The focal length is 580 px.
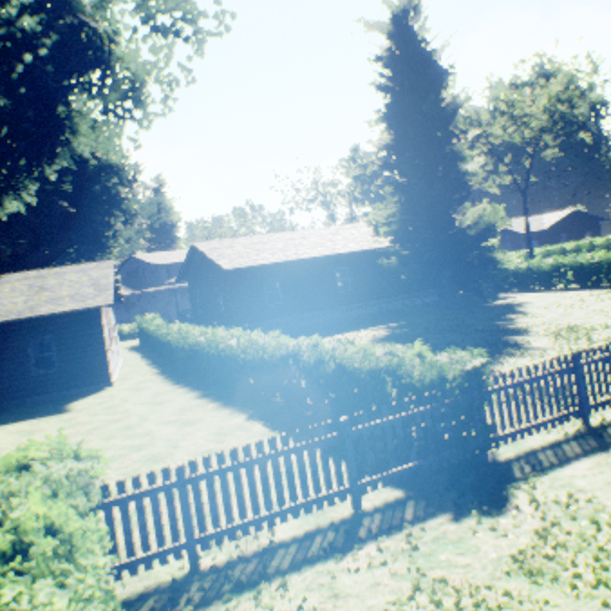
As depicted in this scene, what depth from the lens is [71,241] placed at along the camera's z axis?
152 ft

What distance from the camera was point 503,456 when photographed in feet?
33.7

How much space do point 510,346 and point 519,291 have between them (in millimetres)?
21927

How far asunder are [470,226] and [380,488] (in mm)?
27925

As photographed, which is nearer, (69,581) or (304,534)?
(69,581)

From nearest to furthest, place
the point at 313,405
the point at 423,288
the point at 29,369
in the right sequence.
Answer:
the point at 313,405
the point at 29,369
the point at 423,288

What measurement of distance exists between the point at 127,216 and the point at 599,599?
1762 inches

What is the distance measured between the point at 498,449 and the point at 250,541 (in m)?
4.44

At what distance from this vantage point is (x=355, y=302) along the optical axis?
3808 cm

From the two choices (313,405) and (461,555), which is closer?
(461,555)

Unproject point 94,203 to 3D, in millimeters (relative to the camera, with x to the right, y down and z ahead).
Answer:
(-15744, -7744, 42328)

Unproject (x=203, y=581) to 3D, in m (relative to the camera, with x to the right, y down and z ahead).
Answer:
(-1.30, 3.44, 7.57)

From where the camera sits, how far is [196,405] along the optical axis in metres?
18.6

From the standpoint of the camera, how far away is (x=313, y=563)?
7608 mm

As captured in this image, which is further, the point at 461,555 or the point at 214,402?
the point at 214,402

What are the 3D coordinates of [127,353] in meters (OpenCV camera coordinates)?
(-12.35, 3.15, 40.12)

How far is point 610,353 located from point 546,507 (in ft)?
15.1

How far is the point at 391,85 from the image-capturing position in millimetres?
36659

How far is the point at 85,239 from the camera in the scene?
4922 centimetres

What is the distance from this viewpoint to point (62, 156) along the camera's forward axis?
2229 centimetres

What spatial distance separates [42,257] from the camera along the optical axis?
45296mm

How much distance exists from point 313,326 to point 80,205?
19.2m

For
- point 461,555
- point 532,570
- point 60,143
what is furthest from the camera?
point 60,143
